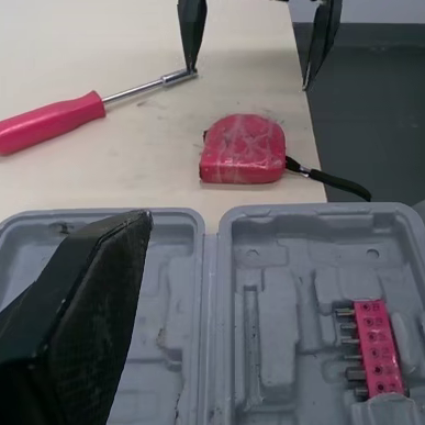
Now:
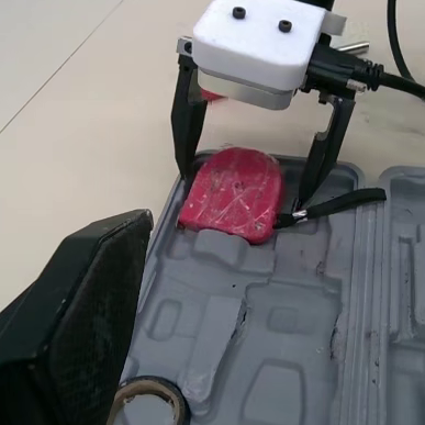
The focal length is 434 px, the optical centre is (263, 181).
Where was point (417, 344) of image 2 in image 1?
[269, 407]
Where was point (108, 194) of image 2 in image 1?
out of view
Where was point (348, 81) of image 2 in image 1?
moved
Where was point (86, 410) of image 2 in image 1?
on the gripper
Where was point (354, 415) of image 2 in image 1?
out of view
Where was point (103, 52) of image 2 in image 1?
out of view
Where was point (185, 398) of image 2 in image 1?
out of view
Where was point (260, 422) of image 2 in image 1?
out of view
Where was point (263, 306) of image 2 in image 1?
hidden
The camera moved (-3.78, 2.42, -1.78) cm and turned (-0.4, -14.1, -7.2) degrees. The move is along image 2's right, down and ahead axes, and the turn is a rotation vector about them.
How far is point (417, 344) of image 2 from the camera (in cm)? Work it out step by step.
In image 1: (269, 407)
Lens distortion: small
Corrected for the turn = (269, 407) rotated by (0.4, 14.1, 7.2) degrees = (348, 415)
Disparity in y = 415 − 344 = 71 px
Pixels from centre = 415 − 181 = 234 px
Depth = (focal length × move down − pixels from centre × move ahead) ÷ disparity = (434 × 2.42 − 234 × (-1.78)) ÷ 71 = (1050.28 − (-416.52)) ÷ 71 = 1466.8 ÷ 71 = 20.7 cm
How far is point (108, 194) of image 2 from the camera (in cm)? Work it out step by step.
In image 1: out of view, so can't triangulate
Estimated depth ≈ 30.3 cm
